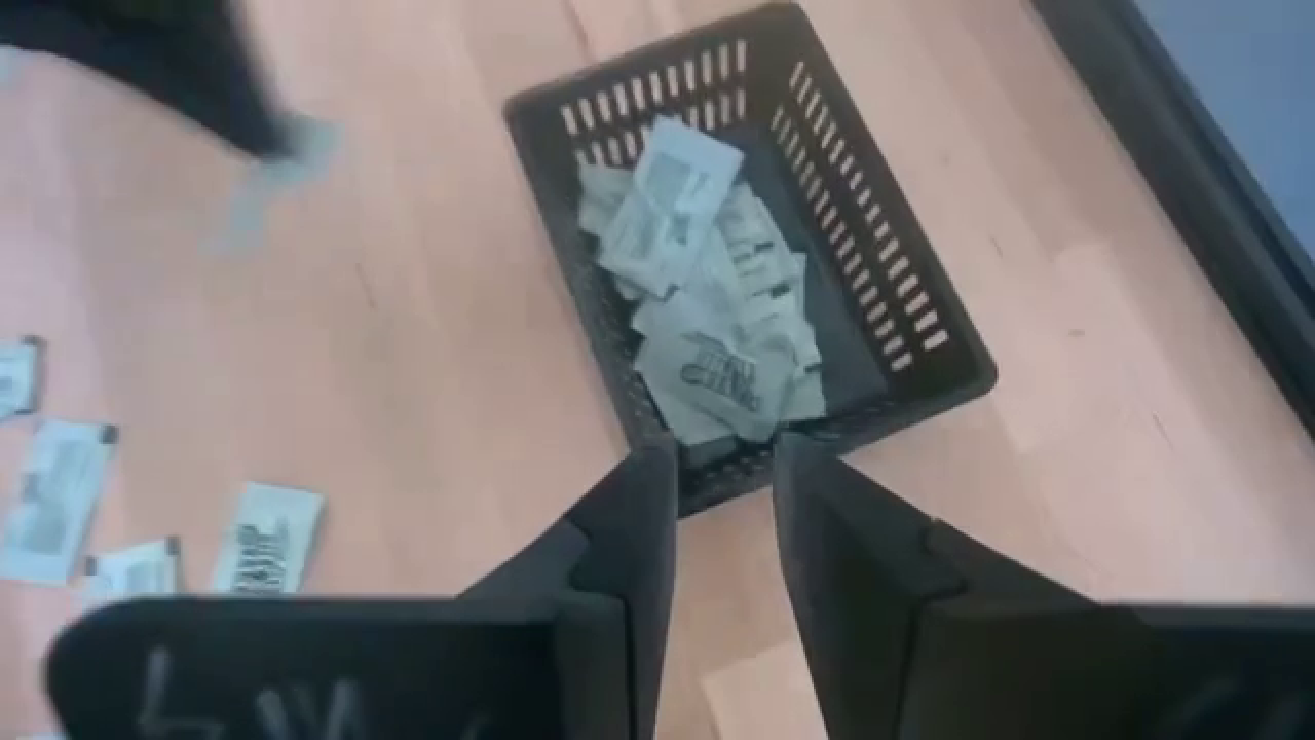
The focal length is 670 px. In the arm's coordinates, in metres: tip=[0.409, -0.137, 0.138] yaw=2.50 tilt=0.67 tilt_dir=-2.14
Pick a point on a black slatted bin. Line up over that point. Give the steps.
Black slatted bin: at (742, 79)
Going straight down, the gripper lands at: (706, 541)
Gap right in the image ~ 0.018 m
Gap up in the image ~ 0.171 m
Image right, in the arm's axes = (cos(yaw), sin(yaw)) = (cos(2.50), sin(2.50)) = (-0.801, 0.598)
Image up, in the arm's axes = (-sin(yaw), cos(yaw)) = (-0.598, -0.801)
Move = gap right * image right + gap up * image up = 0.018 * (-0.801, 0.598) + 0.171 * (-0.598, -0.801) = (-0.117, -0.126) m
Target = tip + move = (0.409, -0.137) + (-0.117, -0.126) = (0.292, -0.263) m
Length of the move = sqrt((-0.117)**2 + (-0.126)**2) = 0.172 m
Already lined up (within 0.02 m)? 0.172 >= 0.02, so no
